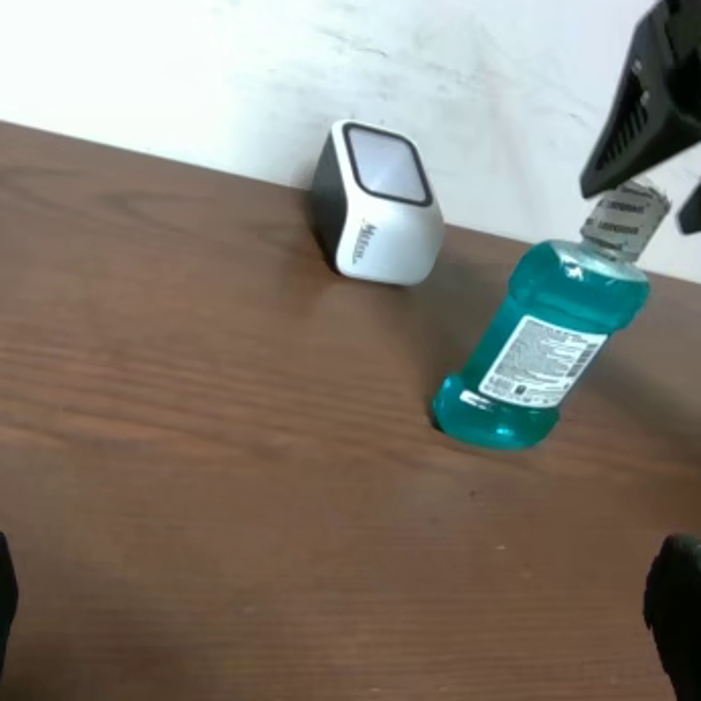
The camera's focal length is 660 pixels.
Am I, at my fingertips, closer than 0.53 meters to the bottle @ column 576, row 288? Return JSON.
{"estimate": true}
